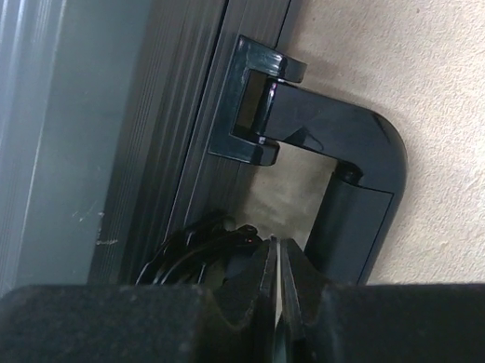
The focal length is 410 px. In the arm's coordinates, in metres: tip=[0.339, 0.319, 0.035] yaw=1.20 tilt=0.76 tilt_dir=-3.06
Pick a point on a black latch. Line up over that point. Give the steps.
Black latch: pixel (301, 118)
Going straight down, the gripper lands at: (301, 226)
Error right in the image ≈ 0.015 m
Error up in the image ≈ 0.045 m
Image right, in the arm's axes = (cos(yaw), sin(yaw)) = (cos(1.20), sin(1.20)) = (0.362, 0.932)
Image up, in the arm's axes = (-sin(yaw), cos(yaw)) = (-0.932, 0.362)
Move = error right × image right + error up × image up = 0.015 × (0.362, 0.932) + 0.045 × (-0.932, 0.362) = (-0.037, 0.030) m
Target = tip + move = (0.339, 0.319) + (-0.037, 0.030) = (0.302, 0.349) m
Distance to move = √((-0.037)² + 0.030²) = 0.048 m
Lined up already (within 0.02 m)? 0.048 ≥ 0.02, so no
